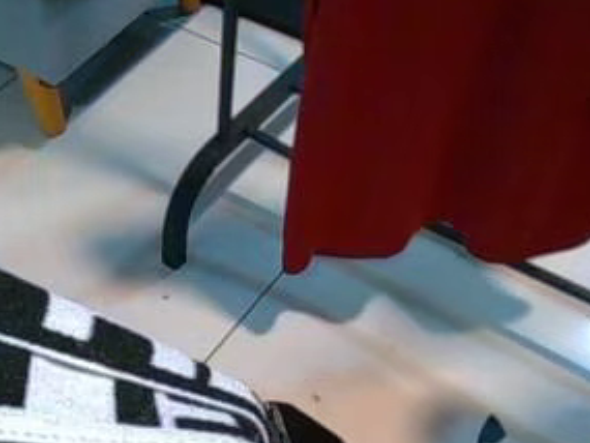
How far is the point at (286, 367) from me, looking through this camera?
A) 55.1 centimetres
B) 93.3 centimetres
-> B) 93.3 centimetres
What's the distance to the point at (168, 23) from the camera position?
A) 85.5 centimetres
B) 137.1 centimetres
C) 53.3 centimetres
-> B) 137.1 centimetres
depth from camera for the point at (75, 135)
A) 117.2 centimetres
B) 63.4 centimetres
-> A) 117.2 centimetres
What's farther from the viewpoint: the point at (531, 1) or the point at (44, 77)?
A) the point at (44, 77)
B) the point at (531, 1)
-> A) the point at (44, 77)
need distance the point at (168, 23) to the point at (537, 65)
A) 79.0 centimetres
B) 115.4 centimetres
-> A) 79.0 centimetres
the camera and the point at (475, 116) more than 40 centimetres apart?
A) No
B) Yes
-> B) Yes
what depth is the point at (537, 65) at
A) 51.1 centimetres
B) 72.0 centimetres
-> B) 72.0 centimetres
